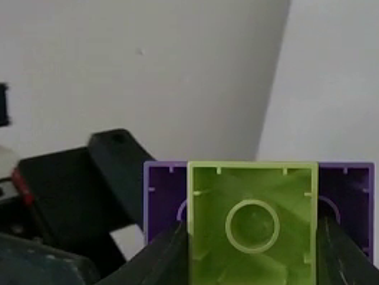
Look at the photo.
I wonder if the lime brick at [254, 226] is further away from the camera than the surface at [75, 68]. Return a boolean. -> False
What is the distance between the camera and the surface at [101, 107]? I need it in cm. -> 75.4 centimeters
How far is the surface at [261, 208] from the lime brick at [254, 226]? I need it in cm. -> 0.5 centimeters
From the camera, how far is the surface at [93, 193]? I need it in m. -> 0.290 meters
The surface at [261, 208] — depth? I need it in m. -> 0.143 meters
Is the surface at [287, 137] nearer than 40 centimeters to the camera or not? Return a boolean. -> False
